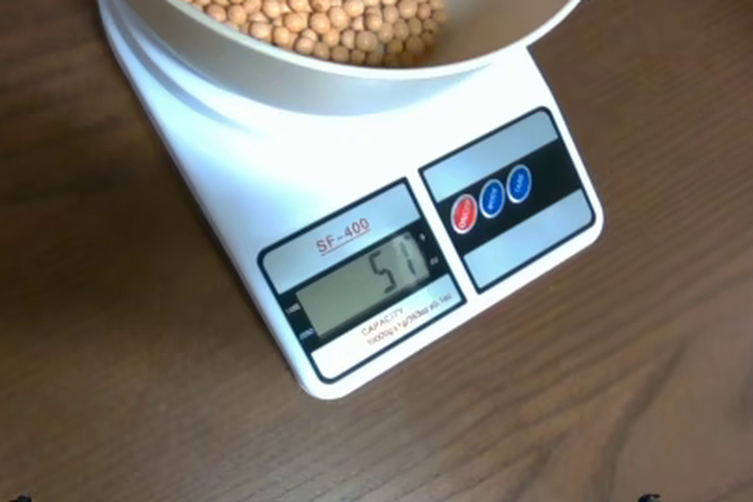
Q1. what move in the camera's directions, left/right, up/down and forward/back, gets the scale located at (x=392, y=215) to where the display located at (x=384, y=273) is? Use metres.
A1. 0.003m left, 0.022m down, 0.001m back

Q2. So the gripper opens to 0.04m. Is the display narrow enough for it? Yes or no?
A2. yes

